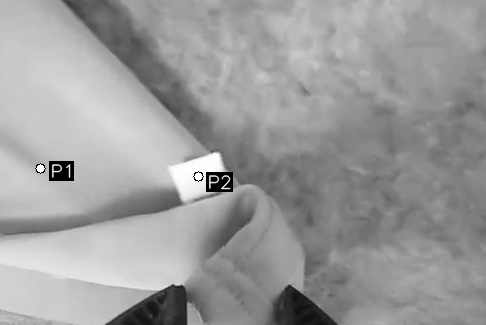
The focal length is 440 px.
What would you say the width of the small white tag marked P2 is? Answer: 1.5 cm
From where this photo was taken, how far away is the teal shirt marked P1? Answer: 12.6 cm
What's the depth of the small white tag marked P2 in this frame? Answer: 12.5 cm
